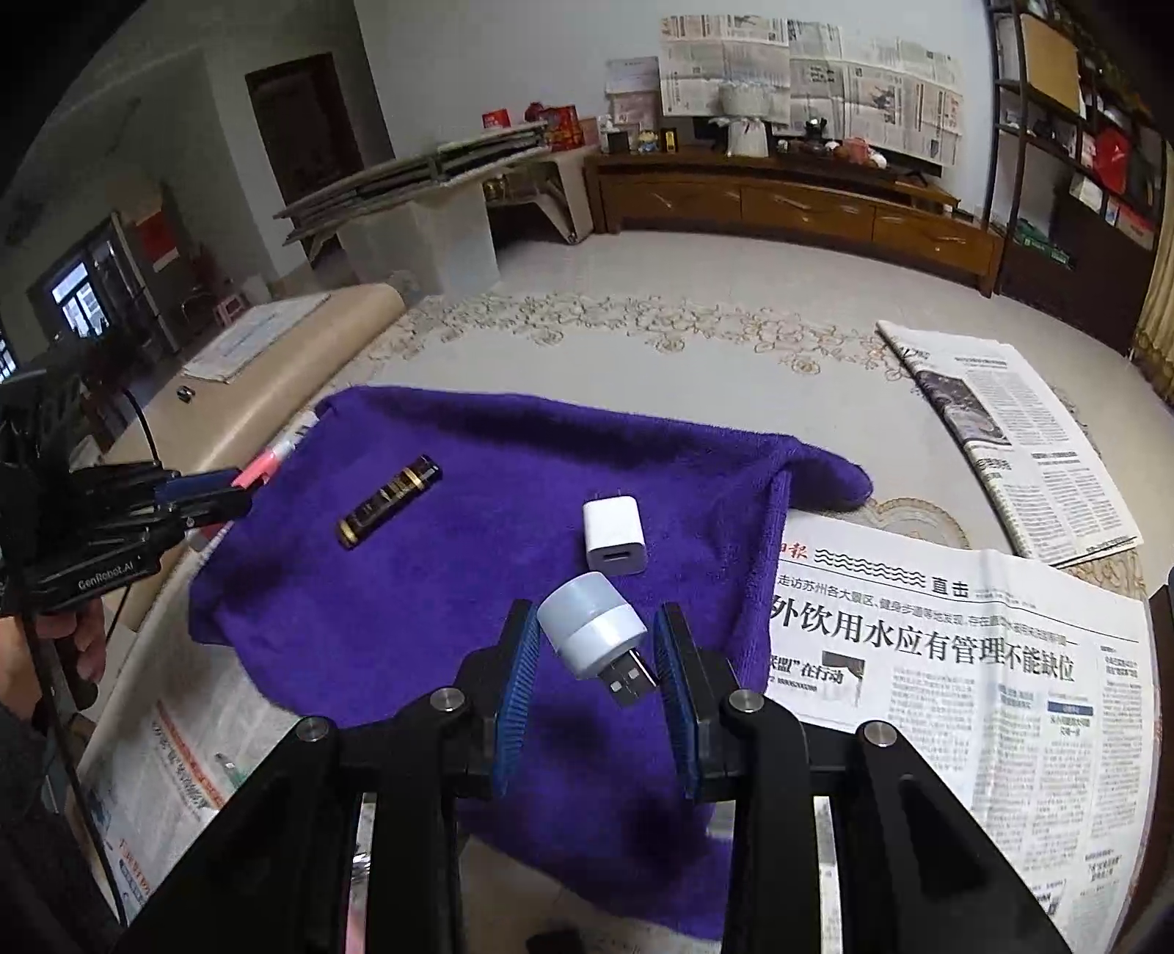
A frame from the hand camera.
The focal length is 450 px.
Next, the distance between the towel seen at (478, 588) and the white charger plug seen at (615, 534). ~7.8 cm
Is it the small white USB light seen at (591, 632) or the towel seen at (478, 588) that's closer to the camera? the small white USB light
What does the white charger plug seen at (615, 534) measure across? ~2.6 cm
